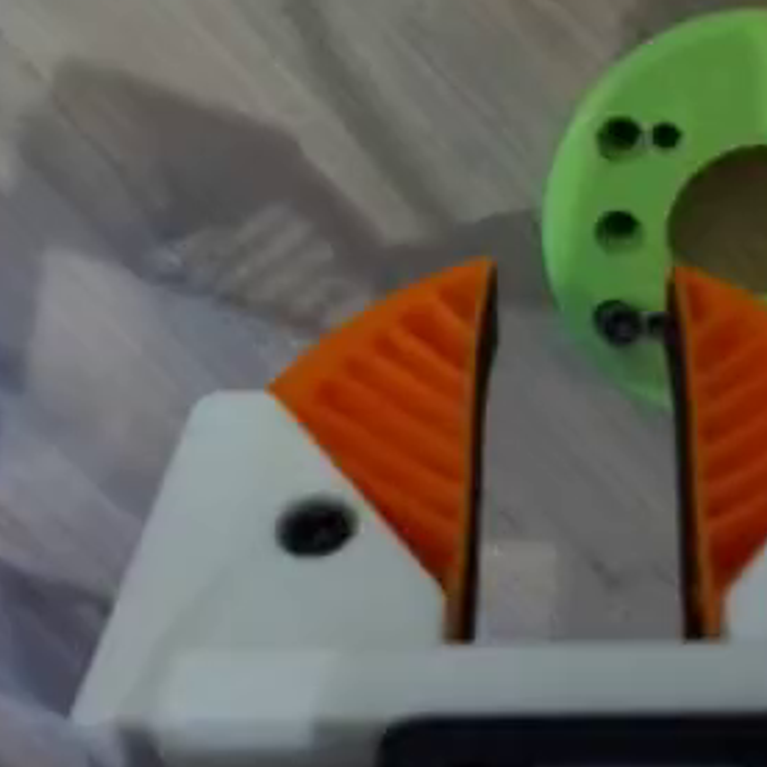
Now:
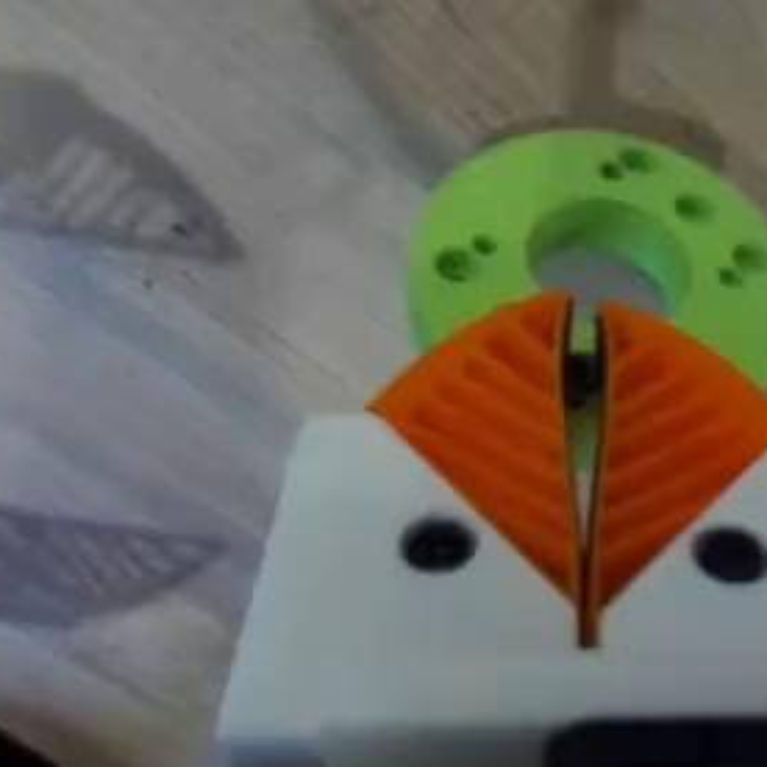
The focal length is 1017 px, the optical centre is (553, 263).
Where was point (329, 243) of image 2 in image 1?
[545, 372]
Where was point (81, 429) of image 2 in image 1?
hidden
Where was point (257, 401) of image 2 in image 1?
hidden
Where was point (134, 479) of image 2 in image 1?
hidden
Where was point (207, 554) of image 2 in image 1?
hidden
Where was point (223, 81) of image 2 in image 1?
[468, 169]
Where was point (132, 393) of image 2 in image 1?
hidden
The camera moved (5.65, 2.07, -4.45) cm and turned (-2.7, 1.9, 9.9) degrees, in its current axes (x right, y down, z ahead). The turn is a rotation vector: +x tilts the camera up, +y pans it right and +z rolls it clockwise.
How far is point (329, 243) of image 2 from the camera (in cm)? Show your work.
Match in image 1: (545, 372)
Lens distortion: small
Corrected for the turn = (545, 372) rotated by (2.7, -1.9, -9.9) degrees = (526, 327)
Shift in x = 526 − 329 = 197 px
Pixels from centre = 526 − 553 = -27 px
Depth = (focal length × move right − pixels from centre × move ahead) ÷ shift = (1017 × 5.65 − (-27) × (-4.45)) ÷ 197 = (5746.05 − 120.15) ÷ 197 = 5625.9 ÷ 197 = 28.6 cm
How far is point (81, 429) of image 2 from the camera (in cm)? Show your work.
Match in image 1: hidden, so can't triangulate
Estimated depth ≈ 31.0 cm
